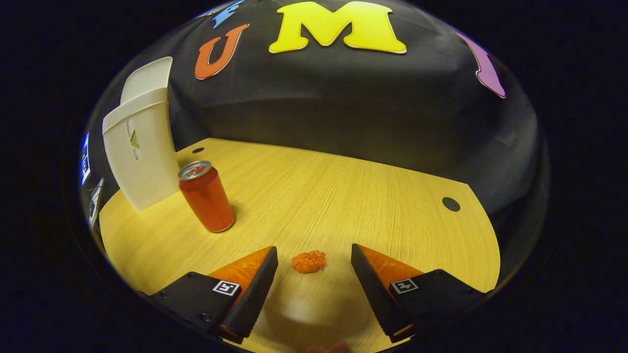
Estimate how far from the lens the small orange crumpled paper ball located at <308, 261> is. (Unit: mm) 156
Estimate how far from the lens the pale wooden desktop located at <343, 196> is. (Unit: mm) 300
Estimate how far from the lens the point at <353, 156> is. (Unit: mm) 439
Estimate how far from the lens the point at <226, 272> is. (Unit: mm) 87
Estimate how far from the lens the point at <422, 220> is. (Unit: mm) 236
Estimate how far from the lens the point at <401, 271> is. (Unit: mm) 86
